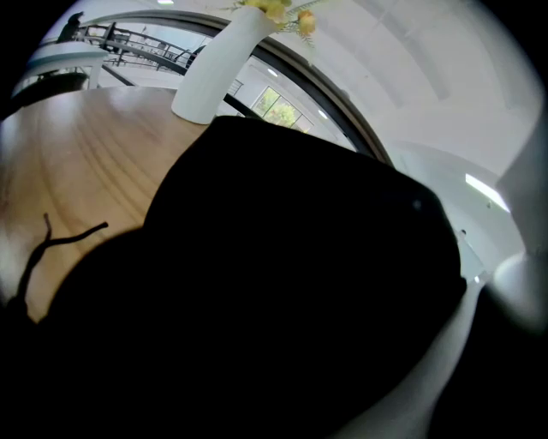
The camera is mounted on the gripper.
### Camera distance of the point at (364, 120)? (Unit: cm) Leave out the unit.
30.8

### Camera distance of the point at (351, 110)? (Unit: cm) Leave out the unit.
29.4

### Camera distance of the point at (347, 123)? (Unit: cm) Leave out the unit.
32.3

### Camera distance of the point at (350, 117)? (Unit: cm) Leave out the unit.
30.7

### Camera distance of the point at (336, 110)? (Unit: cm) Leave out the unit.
30.5

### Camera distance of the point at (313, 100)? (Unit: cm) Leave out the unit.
30.9

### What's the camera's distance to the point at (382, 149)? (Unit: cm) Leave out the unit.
34.8

